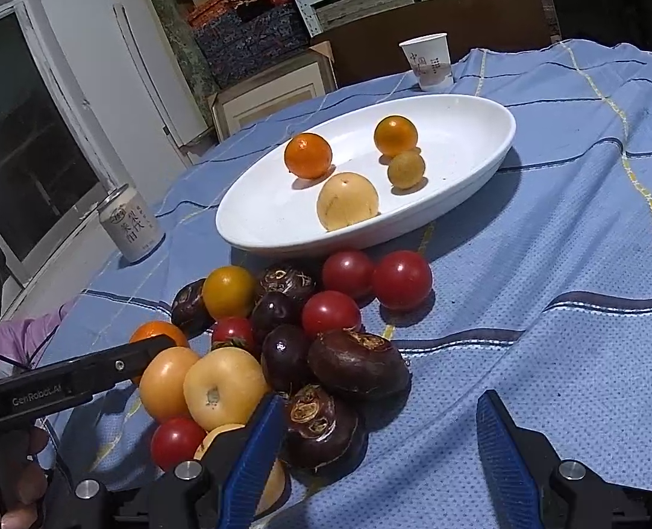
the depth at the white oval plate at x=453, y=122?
12.5in.

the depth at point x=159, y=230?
17.9in.

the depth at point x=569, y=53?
17.2in.

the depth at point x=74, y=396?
5.3in.

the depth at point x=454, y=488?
4.2in.

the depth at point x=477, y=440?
4.4in.

